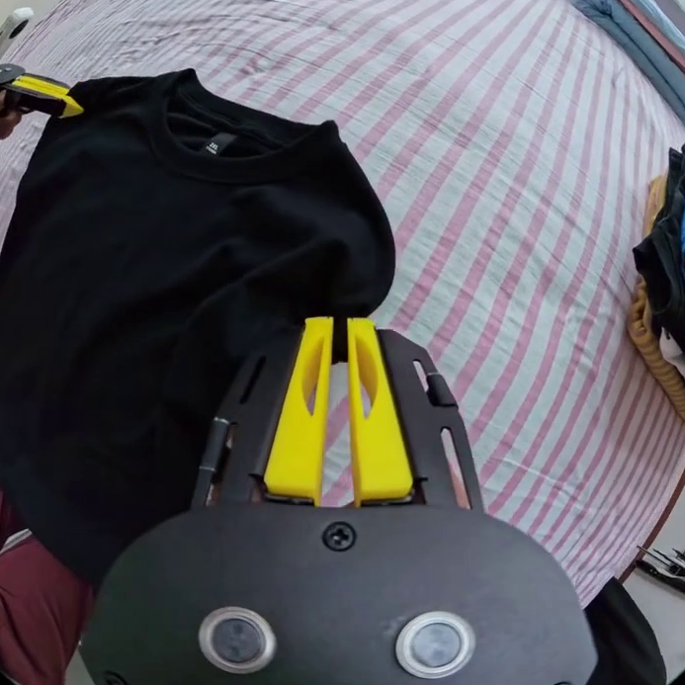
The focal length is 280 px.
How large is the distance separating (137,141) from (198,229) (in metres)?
0.169

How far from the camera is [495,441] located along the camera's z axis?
0.246 meters

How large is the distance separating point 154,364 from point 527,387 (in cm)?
37.5

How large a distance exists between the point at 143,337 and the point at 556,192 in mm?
491

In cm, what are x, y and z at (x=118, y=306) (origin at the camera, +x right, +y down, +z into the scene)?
(-22.7, -3.1, 22.3)

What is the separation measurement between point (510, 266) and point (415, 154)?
152 mm

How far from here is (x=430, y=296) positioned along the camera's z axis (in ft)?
0.792

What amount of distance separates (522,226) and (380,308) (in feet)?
0.607

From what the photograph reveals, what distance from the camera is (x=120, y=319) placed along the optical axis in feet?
0.747

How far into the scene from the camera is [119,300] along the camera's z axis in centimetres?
22.3

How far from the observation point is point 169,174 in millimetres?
226

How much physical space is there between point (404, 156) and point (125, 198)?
310mm

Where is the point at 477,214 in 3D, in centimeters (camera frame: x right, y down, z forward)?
(13.8, -12.7, 24.2)

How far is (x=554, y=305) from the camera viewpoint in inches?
9.76

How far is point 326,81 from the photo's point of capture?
0.231m

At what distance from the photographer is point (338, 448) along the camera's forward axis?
0.243 meters

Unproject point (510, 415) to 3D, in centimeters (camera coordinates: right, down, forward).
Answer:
(16.9, 7.6, 24.5)

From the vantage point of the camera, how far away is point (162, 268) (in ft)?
0.748
